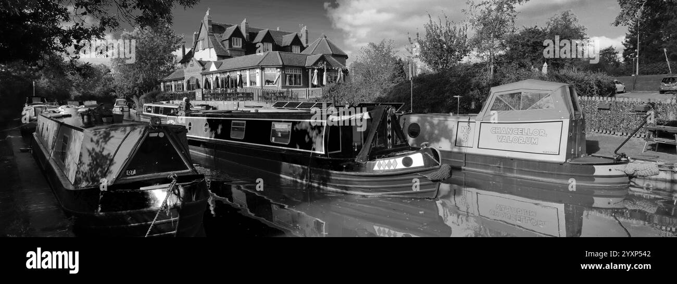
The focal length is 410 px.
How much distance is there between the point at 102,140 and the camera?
6965 mm

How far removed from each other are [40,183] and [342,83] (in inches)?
723

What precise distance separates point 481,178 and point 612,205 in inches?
132

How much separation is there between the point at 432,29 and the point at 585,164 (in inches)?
492

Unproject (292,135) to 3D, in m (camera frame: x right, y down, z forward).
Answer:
(-1.31, -0.18, 11.52)

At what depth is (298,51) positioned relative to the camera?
55.1 meters

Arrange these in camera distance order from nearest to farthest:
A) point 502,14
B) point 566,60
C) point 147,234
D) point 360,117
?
point 147,234, point 360,117, point 502,14, point 566,60

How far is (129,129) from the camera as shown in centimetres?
690

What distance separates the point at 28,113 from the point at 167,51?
32606 millimetres

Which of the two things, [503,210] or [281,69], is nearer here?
[503,210]

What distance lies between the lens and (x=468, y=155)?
12133 mm

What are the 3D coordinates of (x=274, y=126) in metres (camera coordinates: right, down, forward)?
(-1.94, -0.45, 12.20)

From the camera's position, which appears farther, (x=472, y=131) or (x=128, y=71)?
(x=128, y=71)

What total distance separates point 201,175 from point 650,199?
962cm

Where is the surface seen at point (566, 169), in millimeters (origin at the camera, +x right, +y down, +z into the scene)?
(5694, 675, 10102)

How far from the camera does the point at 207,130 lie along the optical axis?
15383mm

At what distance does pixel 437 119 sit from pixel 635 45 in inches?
2385

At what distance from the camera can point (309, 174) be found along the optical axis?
1092 cm

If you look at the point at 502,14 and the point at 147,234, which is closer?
the point at 147,234

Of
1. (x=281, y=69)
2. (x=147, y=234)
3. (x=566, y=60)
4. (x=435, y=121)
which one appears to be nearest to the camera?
(x=147, y=234)

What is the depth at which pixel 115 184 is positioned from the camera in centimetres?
645

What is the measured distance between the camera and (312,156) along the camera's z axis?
1076 cm

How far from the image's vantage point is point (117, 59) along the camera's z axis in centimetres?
5422
